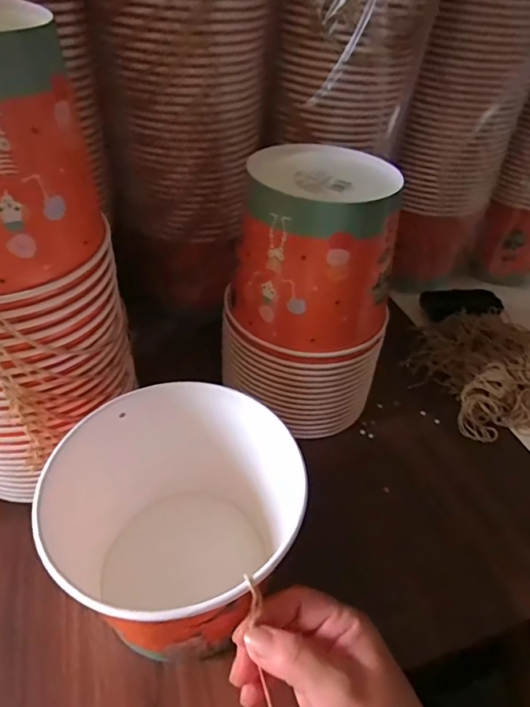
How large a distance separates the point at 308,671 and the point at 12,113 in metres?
0.324

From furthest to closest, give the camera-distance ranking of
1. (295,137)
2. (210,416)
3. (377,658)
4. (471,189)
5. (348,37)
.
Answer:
(471,189), (295,137), (348,37), (210,416), (377,658)

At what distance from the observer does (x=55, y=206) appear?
28.7 cm

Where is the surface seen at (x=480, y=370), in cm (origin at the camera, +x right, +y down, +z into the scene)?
(24.8, 2.0, 54.0)

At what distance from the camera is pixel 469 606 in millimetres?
399

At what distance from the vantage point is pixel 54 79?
266 mm

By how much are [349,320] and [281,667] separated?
265mm

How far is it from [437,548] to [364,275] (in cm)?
26.5

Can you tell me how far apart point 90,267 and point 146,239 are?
0.260 metres

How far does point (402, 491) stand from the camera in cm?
47.7

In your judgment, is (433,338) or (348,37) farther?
(433,338)

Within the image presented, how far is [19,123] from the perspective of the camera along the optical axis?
25.1 centimetres

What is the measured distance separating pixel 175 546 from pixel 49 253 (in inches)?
9.96

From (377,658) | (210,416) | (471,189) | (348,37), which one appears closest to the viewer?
(377,658)

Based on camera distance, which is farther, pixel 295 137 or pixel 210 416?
pixel 295 137

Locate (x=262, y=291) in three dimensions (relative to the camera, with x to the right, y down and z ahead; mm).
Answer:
(-2, -53, 398)

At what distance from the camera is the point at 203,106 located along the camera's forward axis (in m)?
0.441

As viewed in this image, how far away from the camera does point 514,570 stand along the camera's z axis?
0.411 m

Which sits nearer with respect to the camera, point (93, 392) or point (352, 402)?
point (93, 392)

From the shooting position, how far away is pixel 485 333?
596 mm

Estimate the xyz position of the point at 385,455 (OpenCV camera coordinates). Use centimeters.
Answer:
(12.8, 10.8, 49.6)

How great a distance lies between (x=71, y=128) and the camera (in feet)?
0.935

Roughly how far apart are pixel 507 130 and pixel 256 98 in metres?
0.311
